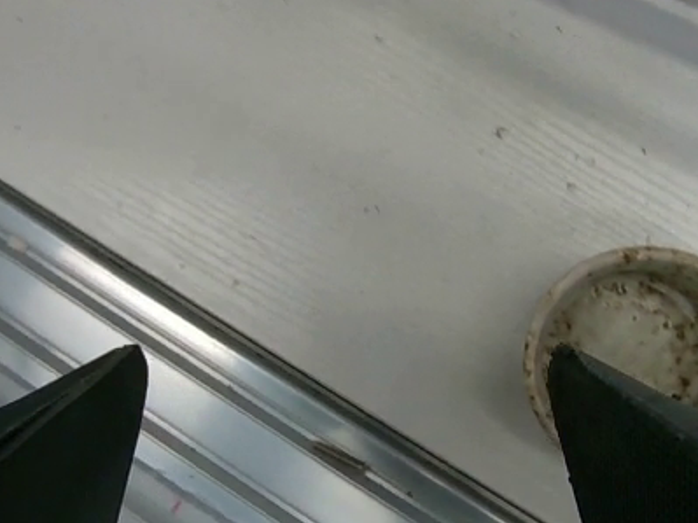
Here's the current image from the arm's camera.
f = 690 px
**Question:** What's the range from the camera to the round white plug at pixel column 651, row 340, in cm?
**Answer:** Approx. 23.6 cm

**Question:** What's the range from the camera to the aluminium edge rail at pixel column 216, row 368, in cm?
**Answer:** Approx. 26.7 cm

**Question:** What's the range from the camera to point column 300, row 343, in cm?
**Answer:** Approx. 26.4 cm

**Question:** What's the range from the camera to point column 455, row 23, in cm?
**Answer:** Approx. 25.5 cm

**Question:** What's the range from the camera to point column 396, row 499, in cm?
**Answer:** Approx. 25.4 cm

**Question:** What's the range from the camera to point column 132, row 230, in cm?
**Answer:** Approx. 27.7 cm

